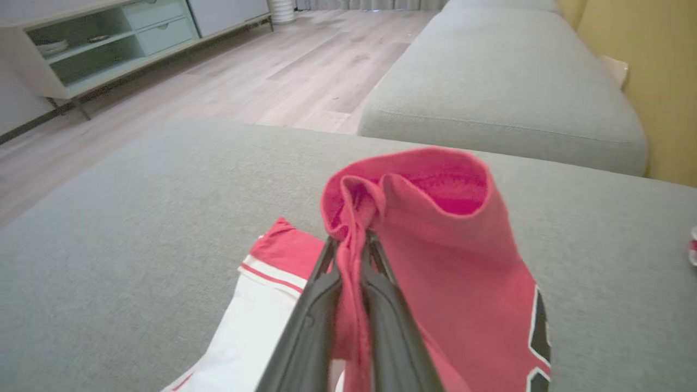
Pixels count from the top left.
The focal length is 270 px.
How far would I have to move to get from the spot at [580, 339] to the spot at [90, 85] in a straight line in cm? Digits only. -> 222.1
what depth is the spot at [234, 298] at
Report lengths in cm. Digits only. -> 23.3
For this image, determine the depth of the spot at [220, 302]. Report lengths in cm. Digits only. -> 23.4
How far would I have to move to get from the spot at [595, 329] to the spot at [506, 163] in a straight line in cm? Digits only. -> 22.1
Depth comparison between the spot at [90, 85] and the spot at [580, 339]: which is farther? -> spot at [90, 85]
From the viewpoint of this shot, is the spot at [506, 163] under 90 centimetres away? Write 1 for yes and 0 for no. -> 1
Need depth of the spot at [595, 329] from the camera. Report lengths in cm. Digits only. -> 19.1
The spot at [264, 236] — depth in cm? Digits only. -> 25.2
